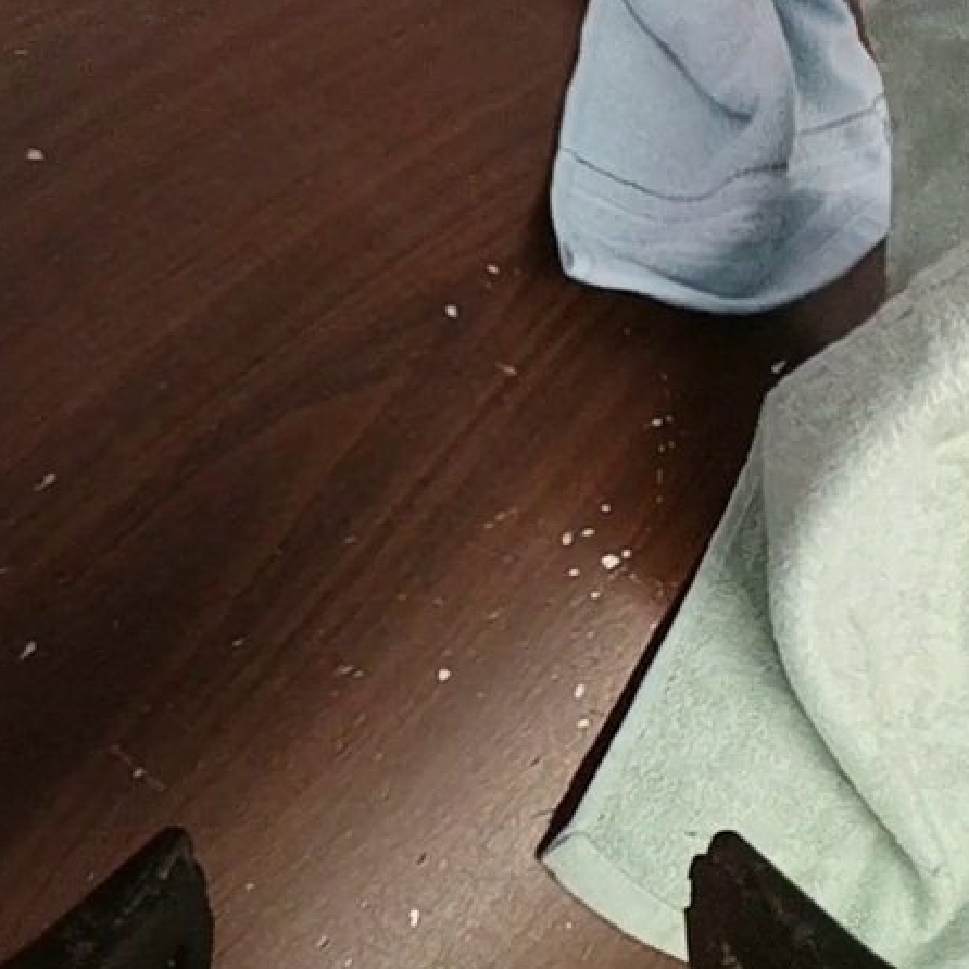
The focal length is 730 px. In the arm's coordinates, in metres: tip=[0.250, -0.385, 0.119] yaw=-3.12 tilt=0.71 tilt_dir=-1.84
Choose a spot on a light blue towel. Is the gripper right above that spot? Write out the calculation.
Light blue towel: pixel (724, 161)
Where the gripper would land: (360, 782)
Error right in the image ~ 0.122 m
Error up in the image ~ 0.208 m
Image right, in the arm's axes = (cos(yaw), sin(yaw)) = (cos(-3.12), sin(-3.12)) = (-1.000, -0.022)
Image up, in the arm's axes = (-sin(yaw), cos(yaw)) = (0.022, -1.000)
Move = error right * image right + error up * image up = 0.122 * (-1.000, -0.022) + 0.208 * (0.022, -1.000) = (-0.117, -0.211) m
Goal = tip + move = (0.250, -0.385) + (-0.117, -0.211) = (0.133, -0.596) m
Length of the move = sqrt((-0.117)**2 + (-0.211)**2) = 0.241 m
Lined up (within 0.02 m)? 0.241 >= 0.02, so no
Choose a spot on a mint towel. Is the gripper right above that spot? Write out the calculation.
Mint towel: pixel (831, 705)
Where the gripper would land: (360, 782)
Error right in the image ~ 0.149 m
Error up in the image ~ 0.016 m
Image right, in the arm's axes = (cos(yaw), sin(yaw)) = (cos(-3.12), sin(-3.12)) = (-1.000, -0.022)
Image up, in the arm's axes = (-sin(yaw), cos(yaw)) = (0.022, -1.000)
Move = error right * image right + error up * image up = 0.149 * (-1.000, -0.022) + 0.016 * (0.022, -1.000) = (-0.149, -0.019) m
Goal = tip + move = (0.250, -0.385) + (-0.149, -0.019) = (0.101, -0.404) m
Length of the move = sqrt((-0.149)**2 + (-0.019)**2) = 0.150 m
Lined up (within 0.02 m)? 0.150 >= 0.02, so no
